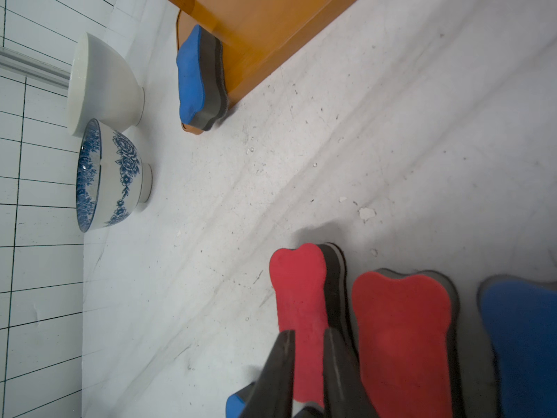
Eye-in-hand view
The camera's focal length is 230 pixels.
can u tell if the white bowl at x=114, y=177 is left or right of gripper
left
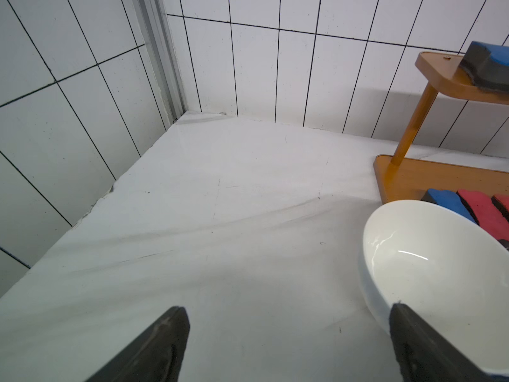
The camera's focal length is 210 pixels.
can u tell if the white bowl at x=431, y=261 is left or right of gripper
right
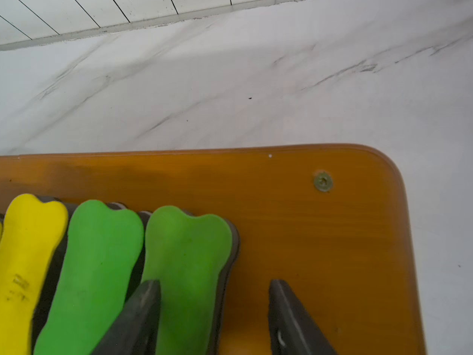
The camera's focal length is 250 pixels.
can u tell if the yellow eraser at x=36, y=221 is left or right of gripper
left
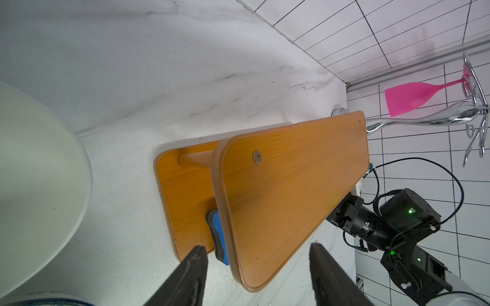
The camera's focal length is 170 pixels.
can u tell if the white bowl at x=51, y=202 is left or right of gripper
left
